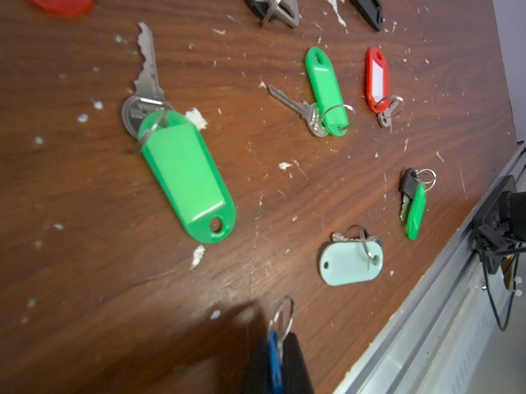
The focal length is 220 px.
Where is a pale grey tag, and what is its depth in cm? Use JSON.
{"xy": [351, 260], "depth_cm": 13.3}
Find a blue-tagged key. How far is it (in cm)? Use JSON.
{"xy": [274, 344], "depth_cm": 8.3}
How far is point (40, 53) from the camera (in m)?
0.065
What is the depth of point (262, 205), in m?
0.104
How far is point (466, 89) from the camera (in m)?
0.296
